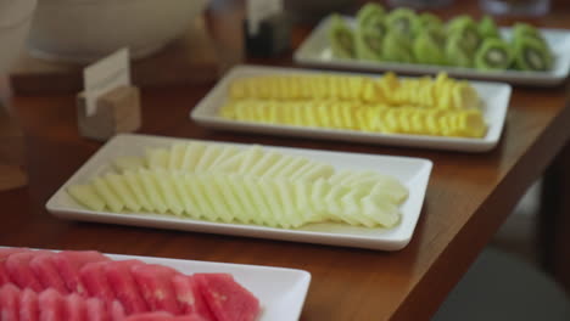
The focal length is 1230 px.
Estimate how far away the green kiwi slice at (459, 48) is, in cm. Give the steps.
Edges: (459, 34), (459, 66)
Real size ≈ 4.3 cm
Apparent size = 66 - 34 = 32 px
Distance = focal length × real size / apparent size = 1230 × 4.3 / 32 = 165.3 cm
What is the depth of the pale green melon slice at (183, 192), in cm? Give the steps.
Edges: (174, 171), (197, 218)
Real size ≈ 5.3 cm
Apparent size = √((197 - 174)² + (218 - 171)²) = 52 px
Distance = focal length × real size / apparent size = 1230 × 5.3 / 52 = 125.4 cm
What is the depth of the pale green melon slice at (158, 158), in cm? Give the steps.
Edges: (146, 157), (170, 157)
Real size ≈ 2.6 cm
Apparent size = 170 - 146 = 24 px
Distance = focal length × real size / apparent size = 1230 × 2.6 / 24 = 133.2 cm
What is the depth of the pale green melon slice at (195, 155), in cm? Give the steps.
Edges: (197, 141), (190, 171)
Real size ≈ 3.3 cm
Apparent size = √((197 - 190)² + (171 - 141)²) = 31 px
Distance = focal length × real size / apparent size = 1230 × 3.3 / 31 = 130.9 cm
